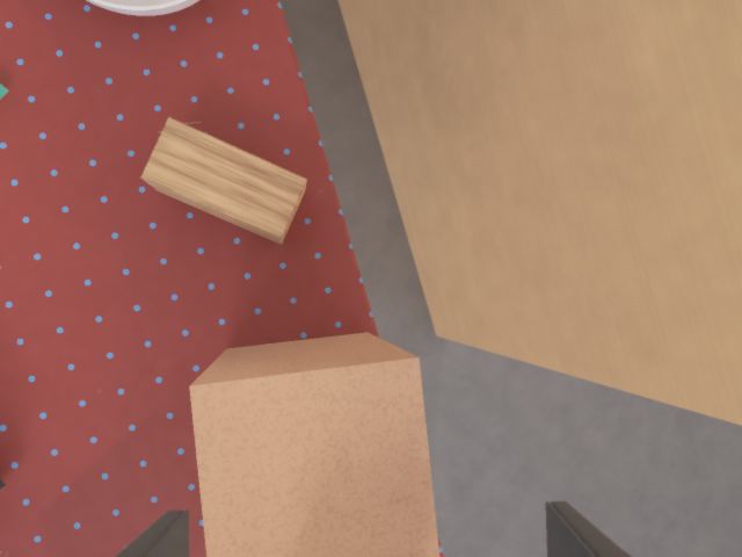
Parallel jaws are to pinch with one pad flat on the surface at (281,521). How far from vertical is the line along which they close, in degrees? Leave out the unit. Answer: 0
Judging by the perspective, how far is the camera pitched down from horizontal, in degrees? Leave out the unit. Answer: 82
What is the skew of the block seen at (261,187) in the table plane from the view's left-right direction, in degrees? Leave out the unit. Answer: 23
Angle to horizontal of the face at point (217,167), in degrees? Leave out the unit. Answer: 0
